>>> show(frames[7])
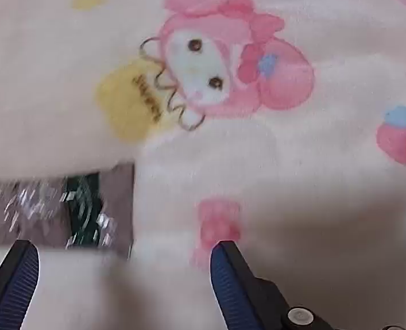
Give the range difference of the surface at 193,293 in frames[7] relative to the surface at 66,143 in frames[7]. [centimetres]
roughly -2.2 cm
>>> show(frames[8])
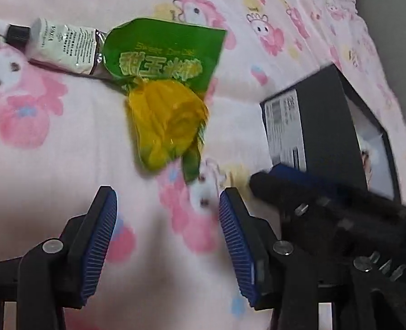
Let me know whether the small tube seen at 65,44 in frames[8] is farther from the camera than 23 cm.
nope
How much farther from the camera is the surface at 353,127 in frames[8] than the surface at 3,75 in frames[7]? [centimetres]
7.8 cm
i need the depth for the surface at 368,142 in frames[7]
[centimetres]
roughly 14.5 cm
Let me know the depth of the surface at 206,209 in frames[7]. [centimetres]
roughly 14.9 cm
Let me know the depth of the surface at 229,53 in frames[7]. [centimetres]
roughly 16.3 cm
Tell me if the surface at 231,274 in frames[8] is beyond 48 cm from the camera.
nope
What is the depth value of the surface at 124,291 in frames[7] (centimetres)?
roughly 14.4 cm
